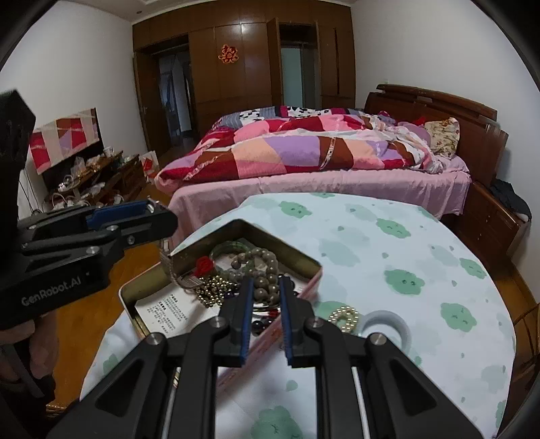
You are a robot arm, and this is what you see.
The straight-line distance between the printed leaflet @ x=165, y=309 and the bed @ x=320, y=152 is 88.6 cm.
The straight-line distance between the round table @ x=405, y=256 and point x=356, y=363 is 27.7 cm.
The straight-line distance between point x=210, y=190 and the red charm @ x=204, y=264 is 65.1 cm.
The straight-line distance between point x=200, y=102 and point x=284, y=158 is 263.8 cm.
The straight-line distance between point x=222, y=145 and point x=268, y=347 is 108.0 cm.
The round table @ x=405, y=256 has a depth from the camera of 26.8 cm.
